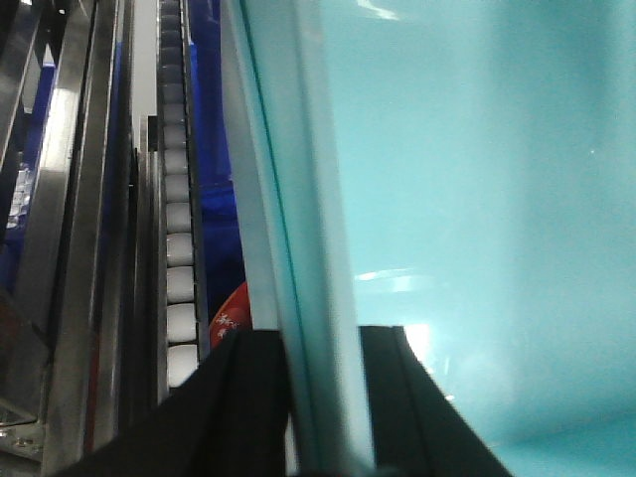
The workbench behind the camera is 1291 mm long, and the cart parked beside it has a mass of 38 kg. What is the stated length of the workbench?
The stated length of the workbench is 1291 mm.
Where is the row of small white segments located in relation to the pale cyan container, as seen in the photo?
To the left of the container
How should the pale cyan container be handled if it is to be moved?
It should be held firmly by its rim and kept level while it is moved.
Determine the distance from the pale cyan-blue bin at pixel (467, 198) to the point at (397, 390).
0.152 metres
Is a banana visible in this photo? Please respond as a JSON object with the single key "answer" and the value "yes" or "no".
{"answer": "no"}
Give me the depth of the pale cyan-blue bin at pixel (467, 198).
0.219 metres
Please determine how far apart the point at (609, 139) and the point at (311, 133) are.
0.203 metres
